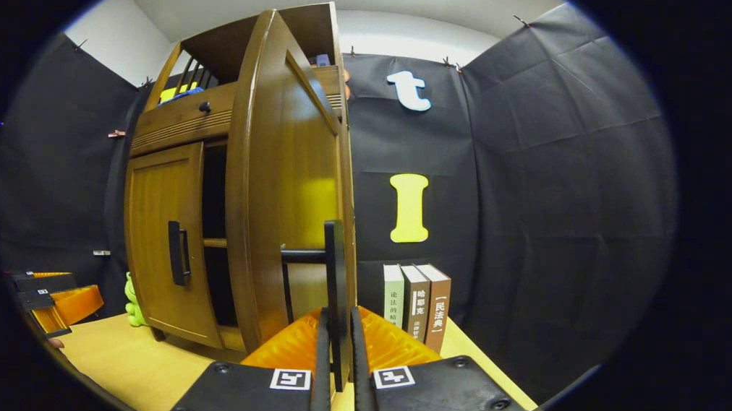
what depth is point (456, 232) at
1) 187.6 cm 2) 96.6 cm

2)

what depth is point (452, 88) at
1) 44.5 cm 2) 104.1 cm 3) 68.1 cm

2)

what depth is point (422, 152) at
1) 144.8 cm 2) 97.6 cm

2)

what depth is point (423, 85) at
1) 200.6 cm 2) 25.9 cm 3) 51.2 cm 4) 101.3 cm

4)

